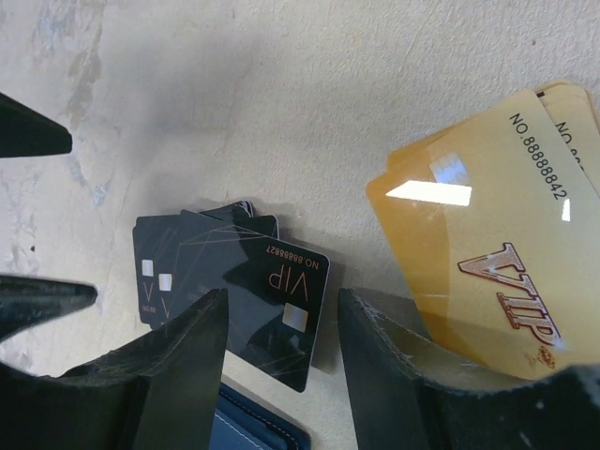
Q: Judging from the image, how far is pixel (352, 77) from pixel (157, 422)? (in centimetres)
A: About 12.9 cm apart.
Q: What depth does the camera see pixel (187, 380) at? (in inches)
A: About 3.3 in from the camera.
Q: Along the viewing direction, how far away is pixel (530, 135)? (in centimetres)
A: Maybe 10.7 cm.
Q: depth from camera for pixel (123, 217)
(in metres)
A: Around 0.247 m.
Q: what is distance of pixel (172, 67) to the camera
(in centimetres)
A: I'd say 21.5 cm.
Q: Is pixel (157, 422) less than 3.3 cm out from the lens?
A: no
